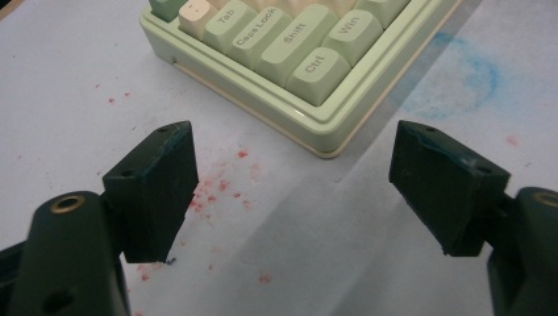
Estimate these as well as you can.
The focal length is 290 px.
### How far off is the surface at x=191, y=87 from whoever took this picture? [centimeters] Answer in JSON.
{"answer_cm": 17.1}

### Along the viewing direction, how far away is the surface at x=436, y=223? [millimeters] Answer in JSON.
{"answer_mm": 83}

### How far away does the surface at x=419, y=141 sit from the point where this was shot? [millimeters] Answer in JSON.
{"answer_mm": 89}

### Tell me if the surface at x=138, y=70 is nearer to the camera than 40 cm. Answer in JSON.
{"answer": true}

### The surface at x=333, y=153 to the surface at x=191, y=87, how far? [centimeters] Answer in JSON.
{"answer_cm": 9.9}

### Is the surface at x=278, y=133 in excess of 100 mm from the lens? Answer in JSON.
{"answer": true}

